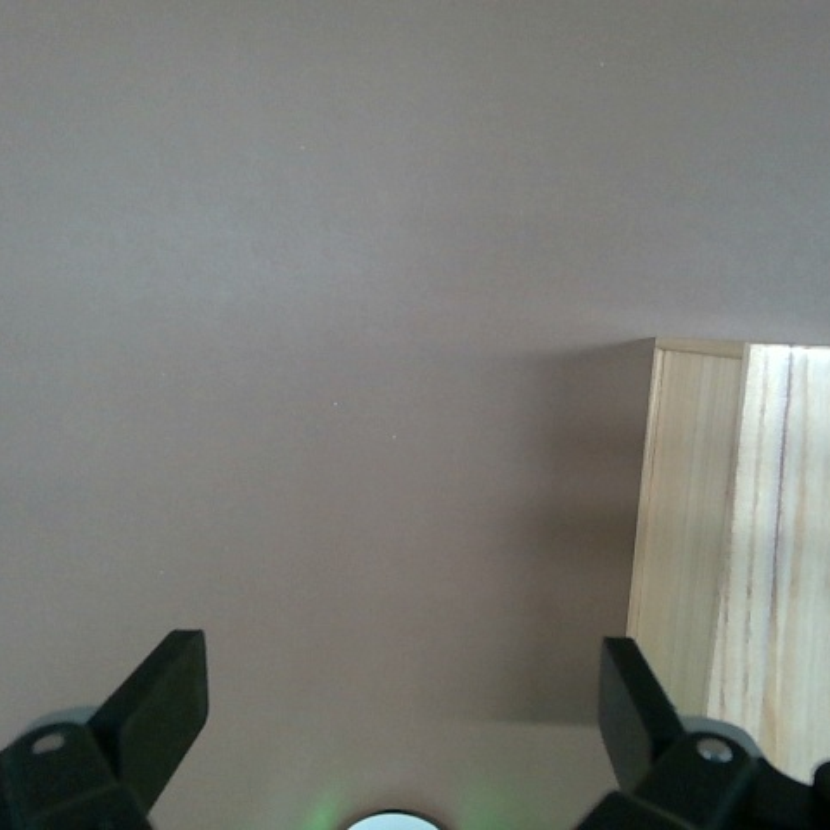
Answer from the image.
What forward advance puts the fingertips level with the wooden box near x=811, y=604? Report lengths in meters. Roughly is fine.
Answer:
0.30
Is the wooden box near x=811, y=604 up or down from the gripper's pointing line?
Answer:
down
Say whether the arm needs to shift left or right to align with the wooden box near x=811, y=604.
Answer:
right
